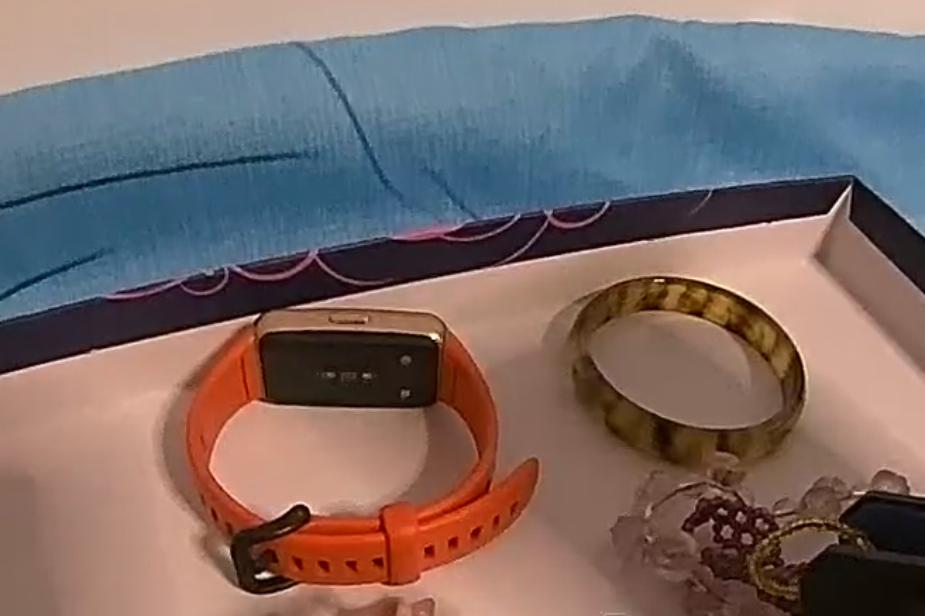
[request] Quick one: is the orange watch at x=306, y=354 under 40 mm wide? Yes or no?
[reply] no
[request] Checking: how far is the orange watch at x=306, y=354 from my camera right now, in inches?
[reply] 7.5
